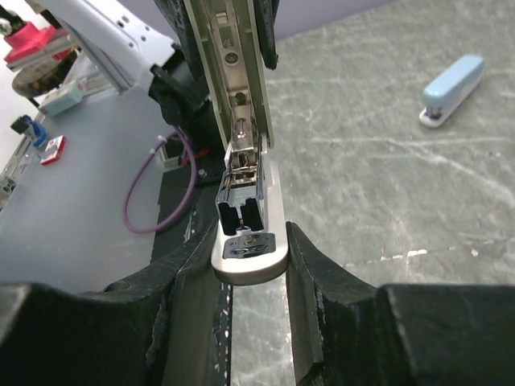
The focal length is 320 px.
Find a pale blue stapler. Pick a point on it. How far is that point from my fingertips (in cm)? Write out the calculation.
Where the fingertips would meet: at (251, 230), depth ≈ 14.9 cm
Pale blue stapler: at (446, 92), depth ≈ 36.7 cm
Ahead = object depth − fingertip depth = 36.7 − 14.9 = 21.8 cm
Right of the fingertips ≈ 21.9 cm
Down from the fingertips ≈ -13.3 cm
Straight-line distance = √(ahead² + right² + down²) = √(21.8² + 21.9² + (-13.3)²) = 33.6 cm
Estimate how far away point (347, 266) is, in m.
0.338
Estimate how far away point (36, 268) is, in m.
0.493
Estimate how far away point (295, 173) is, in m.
0.436
